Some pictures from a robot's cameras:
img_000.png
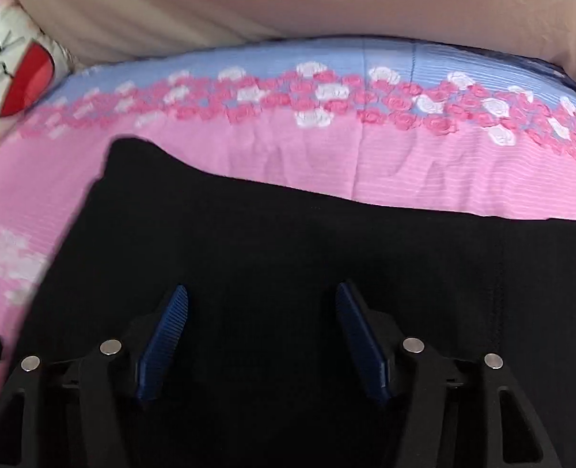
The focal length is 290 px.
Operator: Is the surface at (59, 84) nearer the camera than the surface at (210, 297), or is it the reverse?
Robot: surface at (210, 297)
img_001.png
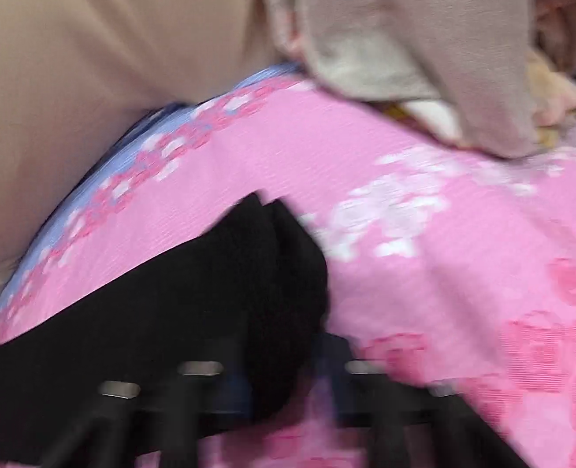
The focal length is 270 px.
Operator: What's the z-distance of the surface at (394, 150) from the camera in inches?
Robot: 7.2
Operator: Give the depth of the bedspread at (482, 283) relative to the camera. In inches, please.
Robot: 4.1
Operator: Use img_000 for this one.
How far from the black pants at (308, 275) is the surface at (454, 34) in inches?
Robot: 15.0
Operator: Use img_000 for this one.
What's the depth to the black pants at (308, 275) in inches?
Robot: 5.4
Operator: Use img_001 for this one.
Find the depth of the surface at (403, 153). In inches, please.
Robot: 7.0
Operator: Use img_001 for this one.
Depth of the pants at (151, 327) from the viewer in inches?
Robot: 5.7
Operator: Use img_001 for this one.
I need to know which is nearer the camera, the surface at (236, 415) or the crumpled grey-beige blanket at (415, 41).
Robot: surface at (236, 415)
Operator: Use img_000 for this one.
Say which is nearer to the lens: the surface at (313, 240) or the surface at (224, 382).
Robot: surface at (224, 382)
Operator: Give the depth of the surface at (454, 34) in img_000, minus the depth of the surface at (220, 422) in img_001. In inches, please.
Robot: 8.4
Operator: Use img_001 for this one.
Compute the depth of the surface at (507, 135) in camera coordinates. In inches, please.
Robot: 6.7
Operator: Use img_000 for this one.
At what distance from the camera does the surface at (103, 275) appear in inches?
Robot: 5.6
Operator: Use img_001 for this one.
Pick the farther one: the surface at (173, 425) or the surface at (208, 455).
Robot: surface at (208, 455)
